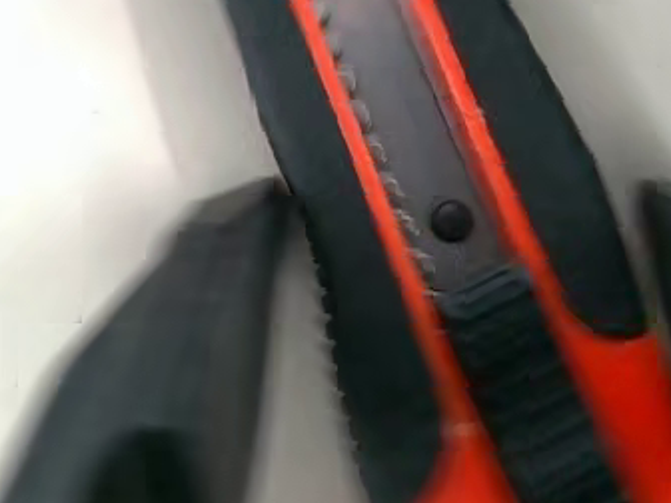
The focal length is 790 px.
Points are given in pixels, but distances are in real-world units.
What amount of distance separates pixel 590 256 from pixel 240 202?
0.042 metres

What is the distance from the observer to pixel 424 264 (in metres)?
0.090

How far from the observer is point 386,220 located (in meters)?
0.092

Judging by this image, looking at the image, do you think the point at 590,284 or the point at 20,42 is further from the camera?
the point at 20,42

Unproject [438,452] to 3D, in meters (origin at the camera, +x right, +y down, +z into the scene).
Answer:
(0.011, 0.022, 0.089)

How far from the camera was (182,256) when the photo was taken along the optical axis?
88mm

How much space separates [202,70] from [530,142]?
1.73 inches

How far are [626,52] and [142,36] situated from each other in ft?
0.215

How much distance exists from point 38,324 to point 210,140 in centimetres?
3.2

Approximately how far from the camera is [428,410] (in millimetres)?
89

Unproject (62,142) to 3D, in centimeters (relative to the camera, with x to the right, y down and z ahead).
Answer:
(-3.6, -1.5, 10.6)

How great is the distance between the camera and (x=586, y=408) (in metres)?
0.086

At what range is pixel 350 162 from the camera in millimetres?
94

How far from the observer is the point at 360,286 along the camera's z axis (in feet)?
0.302

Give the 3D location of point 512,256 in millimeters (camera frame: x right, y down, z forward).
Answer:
(20, 1, 88)

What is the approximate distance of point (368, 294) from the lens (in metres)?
0.092

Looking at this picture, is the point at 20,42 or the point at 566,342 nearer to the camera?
the point at 566,342

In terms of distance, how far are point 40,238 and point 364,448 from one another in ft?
0.163

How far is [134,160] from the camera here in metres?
0.104
